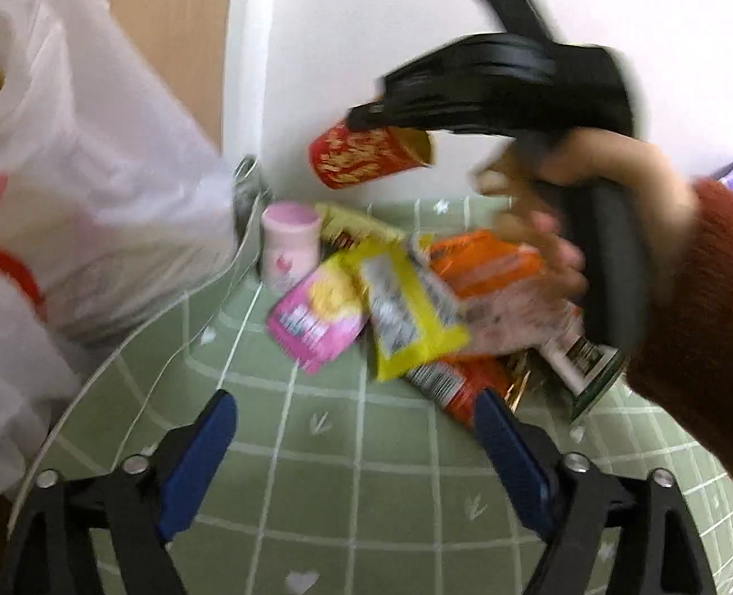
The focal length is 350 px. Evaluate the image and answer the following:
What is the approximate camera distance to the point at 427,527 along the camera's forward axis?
14.5cm

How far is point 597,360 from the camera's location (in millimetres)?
219

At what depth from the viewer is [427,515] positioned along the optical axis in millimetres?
151

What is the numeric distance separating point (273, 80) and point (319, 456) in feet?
1.12

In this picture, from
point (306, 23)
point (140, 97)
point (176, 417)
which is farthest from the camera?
point (306, 23)

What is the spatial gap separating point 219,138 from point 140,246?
0.18m

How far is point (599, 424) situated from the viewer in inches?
8.30

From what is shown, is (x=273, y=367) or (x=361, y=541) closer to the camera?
(x=361, y=541)

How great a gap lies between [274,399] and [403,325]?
3.74 inches

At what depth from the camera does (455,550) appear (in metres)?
0.13

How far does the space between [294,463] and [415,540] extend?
0.08m

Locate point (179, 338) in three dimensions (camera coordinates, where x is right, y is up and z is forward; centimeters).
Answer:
(-12.1, -2.6, 20.0)

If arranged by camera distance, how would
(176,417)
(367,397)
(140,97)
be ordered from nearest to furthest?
(140,97) → (176,417) → (367,397)

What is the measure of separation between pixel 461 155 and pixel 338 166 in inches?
8.02

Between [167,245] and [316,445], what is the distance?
0.444ft

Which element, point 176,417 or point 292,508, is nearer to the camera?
point 292,508

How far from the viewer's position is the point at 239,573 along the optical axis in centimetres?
11.0

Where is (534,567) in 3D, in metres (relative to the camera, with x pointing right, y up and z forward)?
(0.091, -0.141, 0.125)

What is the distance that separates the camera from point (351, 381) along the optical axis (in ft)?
0.72

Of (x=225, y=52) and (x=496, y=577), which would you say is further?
(x=225, y=52)

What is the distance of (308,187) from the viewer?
0.36m

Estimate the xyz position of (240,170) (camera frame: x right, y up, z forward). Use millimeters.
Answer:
(-111, 114, 278)

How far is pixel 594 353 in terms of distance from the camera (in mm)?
221
